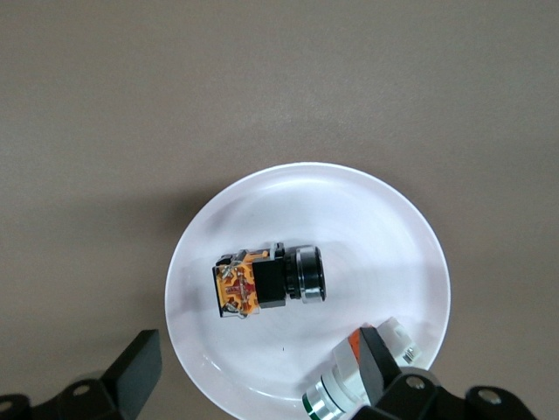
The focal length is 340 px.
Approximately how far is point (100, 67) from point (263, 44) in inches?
4.15

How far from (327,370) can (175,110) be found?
201 mm

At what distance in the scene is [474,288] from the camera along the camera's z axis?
0.240 metres

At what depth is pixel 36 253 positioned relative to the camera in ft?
0.752

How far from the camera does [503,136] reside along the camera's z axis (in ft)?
0.738

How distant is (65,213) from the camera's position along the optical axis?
8.90 inches

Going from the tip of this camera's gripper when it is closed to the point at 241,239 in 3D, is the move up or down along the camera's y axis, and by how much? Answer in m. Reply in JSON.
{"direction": "up", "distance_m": 0.041}

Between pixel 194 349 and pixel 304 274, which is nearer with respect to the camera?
pixel 304 274

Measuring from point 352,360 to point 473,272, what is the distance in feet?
0.350

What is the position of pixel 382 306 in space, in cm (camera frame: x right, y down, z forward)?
(7.0, 6.6, 23.5)

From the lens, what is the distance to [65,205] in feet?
0.739

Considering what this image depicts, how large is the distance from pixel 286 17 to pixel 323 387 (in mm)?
239

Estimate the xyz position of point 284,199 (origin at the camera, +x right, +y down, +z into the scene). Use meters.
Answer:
(0.002, -0.008, 0.223)

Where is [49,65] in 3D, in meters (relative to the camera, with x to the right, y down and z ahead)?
(-0.148, -0.093, 0.213)

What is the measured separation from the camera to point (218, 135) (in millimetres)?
222

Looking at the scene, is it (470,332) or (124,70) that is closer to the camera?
(124,70)

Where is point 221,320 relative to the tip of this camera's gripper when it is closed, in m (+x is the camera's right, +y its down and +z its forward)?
(-0.031, 0.016, 0.070)

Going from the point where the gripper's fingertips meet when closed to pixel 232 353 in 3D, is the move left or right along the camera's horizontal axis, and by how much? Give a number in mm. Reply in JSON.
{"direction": "left", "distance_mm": 24}

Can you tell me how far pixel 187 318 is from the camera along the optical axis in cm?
22.7

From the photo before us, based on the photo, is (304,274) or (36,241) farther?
(36,241)

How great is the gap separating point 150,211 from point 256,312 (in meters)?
0.098

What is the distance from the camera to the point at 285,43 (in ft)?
0.703

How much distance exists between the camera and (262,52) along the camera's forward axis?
215 millimetres

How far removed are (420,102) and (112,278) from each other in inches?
9.46

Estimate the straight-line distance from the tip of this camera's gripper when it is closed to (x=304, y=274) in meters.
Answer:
0.053
